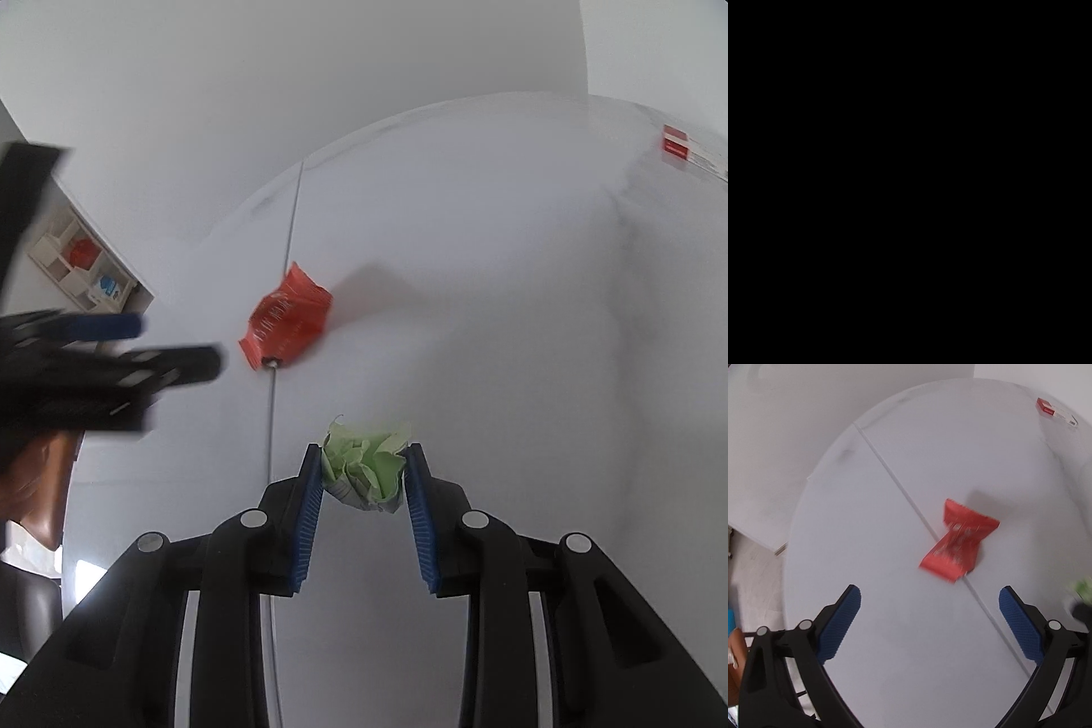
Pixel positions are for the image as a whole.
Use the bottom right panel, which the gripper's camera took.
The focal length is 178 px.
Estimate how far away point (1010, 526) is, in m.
0.167
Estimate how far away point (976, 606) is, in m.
0.139
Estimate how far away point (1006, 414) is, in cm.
26.2
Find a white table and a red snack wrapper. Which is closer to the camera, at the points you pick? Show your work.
White table: at (880, 642), depth ≈ 12.8 cm
Red snack wrapper: at (959, 541), depth ≈ 14.9 cm
Comparison: 12.8 < 14.9
Answer: white table
